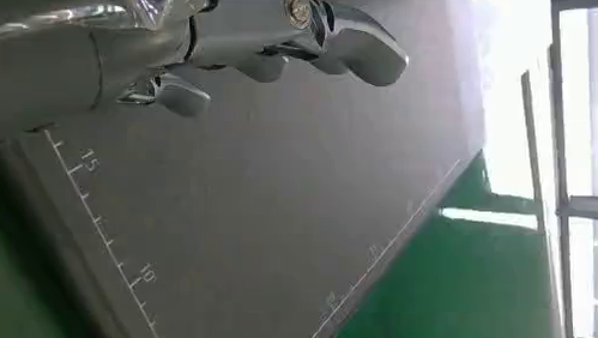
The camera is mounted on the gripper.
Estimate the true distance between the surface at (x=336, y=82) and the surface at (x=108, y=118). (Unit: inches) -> My estimate is 6 inches.
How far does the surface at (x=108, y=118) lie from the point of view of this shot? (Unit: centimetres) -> 17 centimetres from the camera.
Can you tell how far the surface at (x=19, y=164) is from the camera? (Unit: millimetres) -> It's roughly 151 millimetres from the lens.
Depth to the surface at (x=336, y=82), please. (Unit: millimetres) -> I'd estimate 281 millimetres.
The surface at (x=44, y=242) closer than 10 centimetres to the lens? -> No.
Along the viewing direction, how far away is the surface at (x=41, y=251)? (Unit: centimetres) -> The surface at (x=41, y=251) sits about 16 centimetres away.
